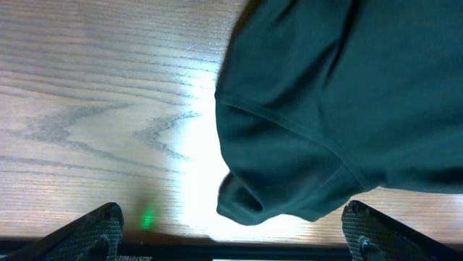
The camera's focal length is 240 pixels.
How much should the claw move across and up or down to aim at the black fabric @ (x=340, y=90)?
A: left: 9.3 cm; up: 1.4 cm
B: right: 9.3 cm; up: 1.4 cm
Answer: B
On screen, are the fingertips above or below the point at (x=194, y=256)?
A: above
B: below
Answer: A
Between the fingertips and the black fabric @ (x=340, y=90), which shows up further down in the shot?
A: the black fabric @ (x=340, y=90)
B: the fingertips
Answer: B
